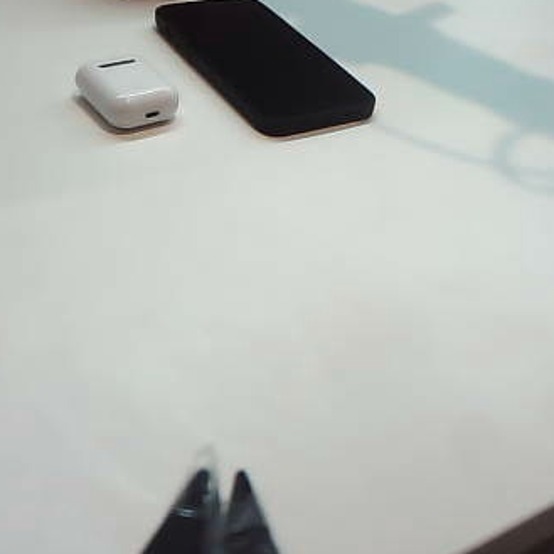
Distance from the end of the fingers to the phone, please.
36.7 centimetres

